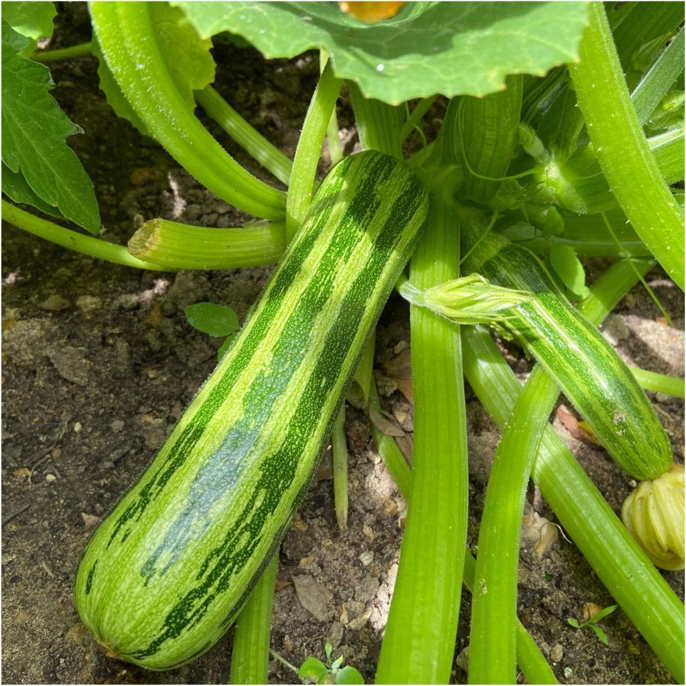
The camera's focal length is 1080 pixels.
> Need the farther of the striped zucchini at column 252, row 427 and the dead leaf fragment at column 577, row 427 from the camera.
dead leaf fragment
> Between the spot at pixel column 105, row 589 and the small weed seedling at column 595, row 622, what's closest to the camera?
spot at pixel column 105, row 589
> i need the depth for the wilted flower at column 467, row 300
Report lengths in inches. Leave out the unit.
20.1
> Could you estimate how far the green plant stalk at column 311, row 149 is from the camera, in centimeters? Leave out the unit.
52.6
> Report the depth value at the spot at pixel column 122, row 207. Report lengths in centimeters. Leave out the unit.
62.8
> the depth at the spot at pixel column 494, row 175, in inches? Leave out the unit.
21.3
